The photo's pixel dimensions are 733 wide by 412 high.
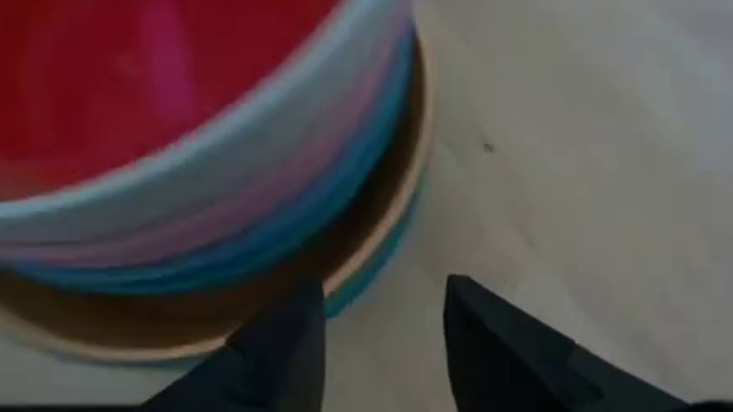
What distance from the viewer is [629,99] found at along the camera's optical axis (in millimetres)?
257

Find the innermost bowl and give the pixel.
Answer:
(104, 39)

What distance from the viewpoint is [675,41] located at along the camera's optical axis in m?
0.265

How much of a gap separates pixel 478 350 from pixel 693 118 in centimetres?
22.5

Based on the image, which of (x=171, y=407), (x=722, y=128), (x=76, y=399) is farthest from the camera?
(x=722, y=128)

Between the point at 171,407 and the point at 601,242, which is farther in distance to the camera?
the point at 601,242

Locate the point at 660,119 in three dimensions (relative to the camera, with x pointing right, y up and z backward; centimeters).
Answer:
(13.2, 3.9, -25.4)

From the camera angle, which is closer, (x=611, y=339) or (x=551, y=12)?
(x=611, y=339)

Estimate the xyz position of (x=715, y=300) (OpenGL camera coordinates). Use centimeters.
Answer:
(14.2, -3.9, -23.3)

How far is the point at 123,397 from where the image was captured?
22.3 centimetres

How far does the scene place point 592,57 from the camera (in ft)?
0.865

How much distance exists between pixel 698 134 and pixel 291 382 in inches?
9.72

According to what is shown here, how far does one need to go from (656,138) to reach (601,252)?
0.060m

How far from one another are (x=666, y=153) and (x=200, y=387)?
24.5 centimetres

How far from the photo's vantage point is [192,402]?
0.195ft

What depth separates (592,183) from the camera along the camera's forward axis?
0.247 m

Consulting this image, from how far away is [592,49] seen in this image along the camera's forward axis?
0.265 metres

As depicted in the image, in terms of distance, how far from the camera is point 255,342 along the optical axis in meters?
0.075
